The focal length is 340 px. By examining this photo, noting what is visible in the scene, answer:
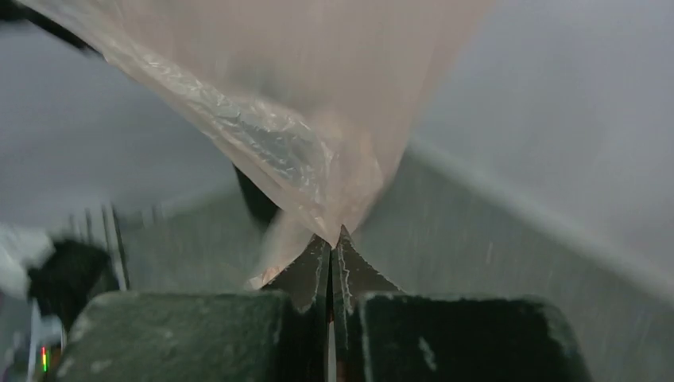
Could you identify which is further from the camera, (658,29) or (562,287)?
(562,287)

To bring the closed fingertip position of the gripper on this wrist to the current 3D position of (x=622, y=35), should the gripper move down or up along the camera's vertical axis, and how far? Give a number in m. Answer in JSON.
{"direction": "up", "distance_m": 0.247}

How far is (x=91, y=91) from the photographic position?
626mm

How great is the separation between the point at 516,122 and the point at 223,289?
0.631 m

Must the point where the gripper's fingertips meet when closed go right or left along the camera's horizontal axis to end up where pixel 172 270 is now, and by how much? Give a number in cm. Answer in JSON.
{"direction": "left", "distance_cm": 28.9}

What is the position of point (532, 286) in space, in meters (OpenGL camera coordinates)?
(0.325, -0.155, -0.564)

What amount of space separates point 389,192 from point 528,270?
32.2cm

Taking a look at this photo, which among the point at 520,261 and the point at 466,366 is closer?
the point at 466,366

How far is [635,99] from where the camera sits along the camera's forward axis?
511 millimetres

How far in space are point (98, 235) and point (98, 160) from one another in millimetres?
152

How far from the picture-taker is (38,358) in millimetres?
475

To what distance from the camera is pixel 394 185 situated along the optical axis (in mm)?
814

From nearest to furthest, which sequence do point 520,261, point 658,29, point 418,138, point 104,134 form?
1. point 658,29
2. point 520,261
3. point 104,134
4. point 418,138

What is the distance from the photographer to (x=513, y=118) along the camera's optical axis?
26.83 inches

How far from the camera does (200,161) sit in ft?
2.651

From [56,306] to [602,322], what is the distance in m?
0.750

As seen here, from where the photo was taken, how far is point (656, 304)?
530mm

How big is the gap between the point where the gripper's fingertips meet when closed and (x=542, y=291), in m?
0.546

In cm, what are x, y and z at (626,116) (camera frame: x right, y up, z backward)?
(45.1, 11.7, -52.6)

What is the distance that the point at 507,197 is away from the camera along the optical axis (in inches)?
29.24

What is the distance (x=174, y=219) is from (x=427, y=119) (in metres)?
0.642

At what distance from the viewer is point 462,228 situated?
0.682 m

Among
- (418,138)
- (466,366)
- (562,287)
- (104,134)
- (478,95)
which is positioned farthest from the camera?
(418,138)

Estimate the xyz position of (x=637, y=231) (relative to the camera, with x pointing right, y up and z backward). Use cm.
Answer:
(49.8, -6.4, -56.0)

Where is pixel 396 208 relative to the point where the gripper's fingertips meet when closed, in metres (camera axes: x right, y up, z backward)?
(0.133, -0.017, -0.591)

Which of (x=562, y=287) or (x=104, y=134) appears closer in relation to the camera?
(x=562, y=287)

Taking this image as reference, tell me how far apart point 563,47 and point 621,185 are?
0.809ft
